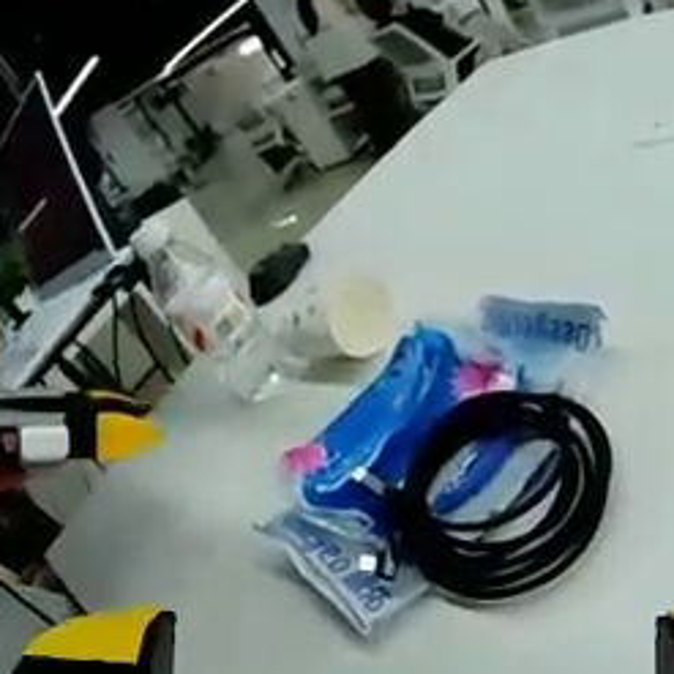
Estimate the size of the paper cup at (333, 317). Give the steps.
True span ~ 8.3 cm
Edge pixels: (290, 317), (394, 317)
Span in the image = 394 - 290 = 104 px
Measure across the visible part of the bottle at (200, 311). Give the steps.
True span ~ 6.0 cm
Edge pixels: (178, 329), (237, 285)
Span in the image = sqrt((237 - 178)**2 + (329 - 285)**2) = 74 px
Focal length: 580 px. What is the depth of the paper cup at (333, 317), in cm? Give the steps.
Distance = focal length * true span / span in the image = 580 * 8.3 / 104 = 46.3 cm
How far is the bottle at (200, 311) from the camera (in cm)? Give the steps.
Distance = focal length * true span / span in the image = 580 * 6.0 / 74 = 47.0 cm
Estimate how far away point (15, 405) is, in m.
0.340
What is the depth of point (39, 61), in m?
3.630
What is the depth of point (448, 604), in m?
0.248
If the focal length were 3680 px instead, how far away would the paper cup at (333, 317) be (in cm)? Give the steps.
Distance = focal length * true span / span in the image = 3680 * 8.3 / 104 = 293.7 cm
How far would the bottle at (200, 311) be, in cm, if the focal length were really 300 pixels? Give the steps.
Distance = focal length * true span / span in the image = 300 * 6.0 / 74 = 24.3 cm
